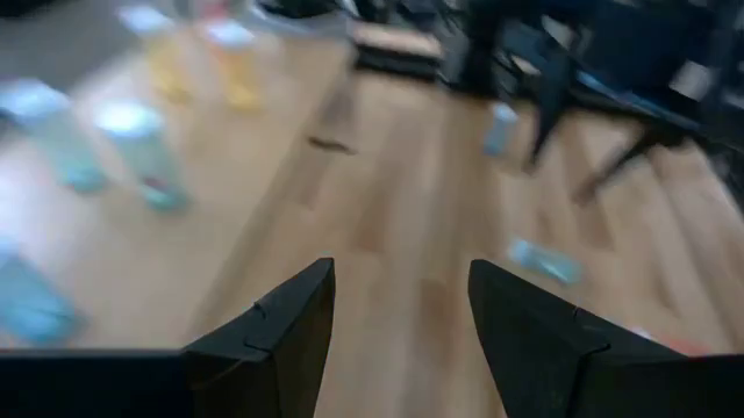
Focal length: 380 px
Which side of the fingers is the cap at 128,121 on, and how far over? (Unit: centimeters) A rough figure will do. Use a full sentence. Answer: The left-right offset of the cap at 128,121 with respect to the end effector is 14 centimeters to the left.
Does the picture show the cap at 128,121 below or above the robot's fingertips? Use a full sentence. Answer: In the picture, the cap at 128,121 is above the robot's fingertips.
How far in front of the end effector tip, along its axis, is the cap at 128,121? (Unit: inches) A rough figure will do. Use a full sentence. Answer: Only counting the approach direction, the cap at 128,121 is forward of the fingertip plane by 4 inches.
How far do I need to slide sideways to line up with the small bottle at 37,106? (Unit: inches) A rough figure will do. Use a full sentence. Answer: Lining my fingers up with the small bottle at 37,106 takes a sideways move of 7 inches to the left.
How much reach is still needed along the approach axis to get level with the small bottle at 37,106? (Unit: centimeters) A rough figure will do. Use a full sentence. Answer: The small bottle at 37,106 lies ahead of the gripper tips, along the gripper axis, by 11 centimeters.
